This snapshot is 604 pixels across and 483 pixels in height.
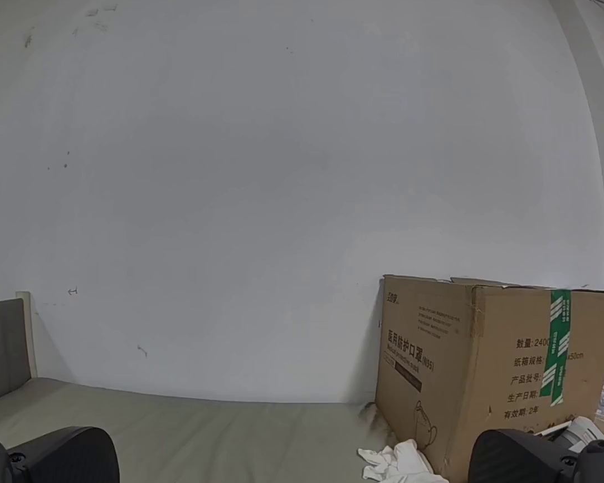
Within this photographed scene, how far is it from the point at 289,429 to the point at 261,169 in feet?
3.008

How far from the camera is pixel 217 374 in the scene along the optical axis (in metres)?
1.098

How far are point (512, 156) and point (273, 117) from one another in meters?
1.107

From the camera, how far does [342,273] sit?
1168mm

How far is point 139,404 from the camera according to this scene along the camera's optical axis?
3.086ft

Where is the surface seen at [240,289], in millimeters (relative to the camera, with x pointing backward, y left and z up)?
(-1137, 224, -176)

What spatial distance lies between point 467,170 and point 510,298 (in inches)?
33.70

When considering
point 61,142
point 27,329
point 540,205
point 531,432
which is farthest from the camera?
point 540,205

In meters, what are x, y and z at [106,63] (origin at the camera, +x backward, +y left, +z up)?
(-1.182, 0.903, 0.884)

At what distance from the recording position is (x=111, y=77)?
1.177 metres

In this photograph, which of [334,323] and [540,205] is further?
[540,205]

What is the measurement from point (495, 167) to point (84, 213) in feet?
5.864

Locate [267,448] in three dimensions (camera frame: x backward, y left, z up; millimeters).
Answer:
(-742, 94, -567)

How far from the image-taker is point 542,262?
1256 mm

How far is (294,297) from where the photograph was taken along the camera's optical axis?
3.766 feet

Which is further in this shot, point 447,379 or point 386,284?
point 386,284

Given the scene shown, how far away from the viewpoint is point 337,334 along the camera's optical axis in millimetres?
1147

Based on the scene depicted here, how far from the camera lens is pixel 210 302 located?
1.125 metres

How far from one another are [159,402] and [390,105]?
1485mm

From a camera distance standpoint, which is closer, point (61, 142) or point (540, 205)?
point (61, 142)

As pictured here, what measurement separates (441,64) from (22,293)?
7.135ft

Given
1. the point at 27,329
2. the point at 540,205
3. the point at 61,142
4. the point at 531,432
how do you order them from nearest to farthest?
1. the point at 531,432
2. the point at 27,329
3. the point at 61,142
4. the point at 540,205

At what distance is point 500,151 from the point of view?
1268 millimetres
